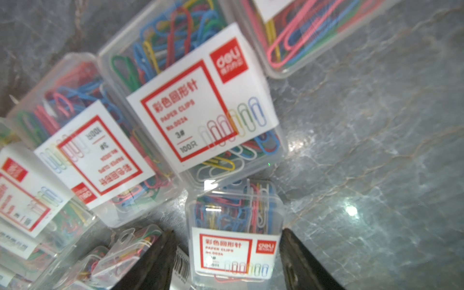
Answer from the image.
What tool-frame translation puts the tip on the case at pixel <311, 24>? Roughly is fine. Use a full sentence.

The displacement from the fingertips to the case at pixel <311, 24> in the end-effector frame is 1 in right, 4 in up and 0 in back.

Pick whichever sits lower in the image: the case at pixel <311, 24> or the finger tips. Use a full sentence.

The finger tips are lower in the image.

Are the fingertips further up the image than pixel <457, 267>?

Yes.

